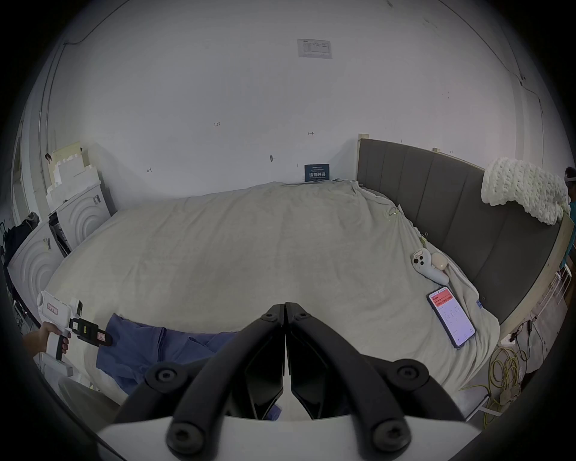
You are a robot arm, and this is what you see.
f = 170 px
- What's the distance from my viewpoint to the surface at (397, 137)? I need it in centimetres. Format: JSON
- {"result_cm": 102.6}
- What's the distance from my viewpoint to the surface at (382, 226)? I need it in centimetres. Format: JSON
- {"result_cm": 56.6}
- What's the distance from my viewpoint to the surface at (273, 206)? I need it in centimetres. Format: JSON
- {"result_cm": 78.2}
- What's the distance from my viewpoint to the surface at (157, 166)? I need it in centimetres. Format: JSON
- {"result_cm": 99.8}
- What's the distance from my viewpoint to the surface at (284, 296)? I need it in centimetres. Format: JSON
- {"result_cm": 37.8}
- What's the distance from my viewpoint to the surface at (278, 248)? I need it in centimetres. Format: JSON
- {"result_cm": 52.3}
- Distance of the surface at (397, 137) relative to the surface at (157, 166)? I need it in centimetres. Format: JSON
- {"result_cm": 188.2}
